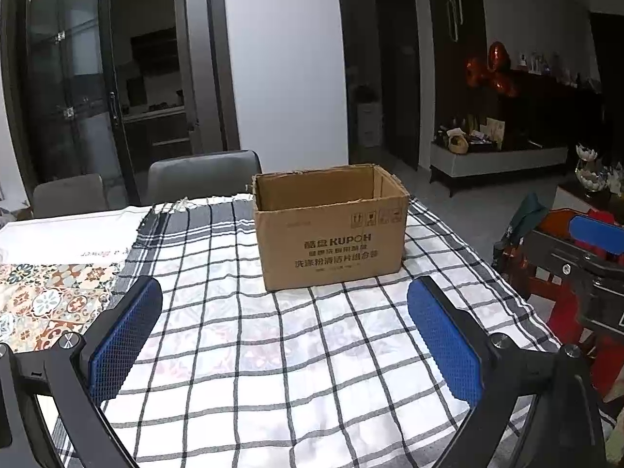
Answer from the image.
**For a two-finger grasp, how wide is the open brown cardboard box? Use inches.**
Just about 9.0 inches.

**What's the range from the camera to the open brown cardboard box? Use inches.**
16.8 inches or so.

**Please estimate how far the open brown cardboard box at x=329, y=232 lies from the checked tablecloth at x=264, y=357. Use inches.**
About 7.9 inches.

